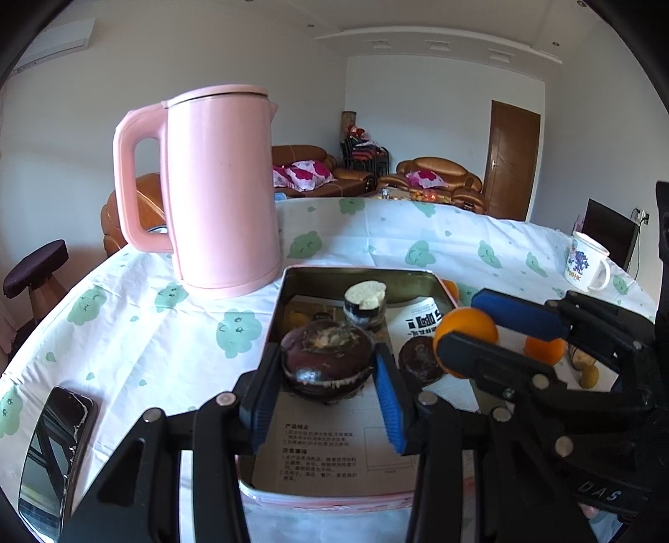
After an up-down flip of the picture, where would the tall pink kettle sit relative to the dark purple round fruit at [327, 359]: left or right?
Left
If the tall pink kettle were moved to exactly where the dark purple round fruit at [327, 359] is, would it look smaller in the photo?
No
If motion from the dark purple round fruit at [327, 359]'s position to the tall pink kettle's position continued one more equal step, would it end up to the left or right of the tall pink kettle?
Left
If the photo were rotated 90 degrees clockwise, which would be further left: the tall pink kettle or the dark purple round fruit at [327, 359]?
The dark purple round fruit
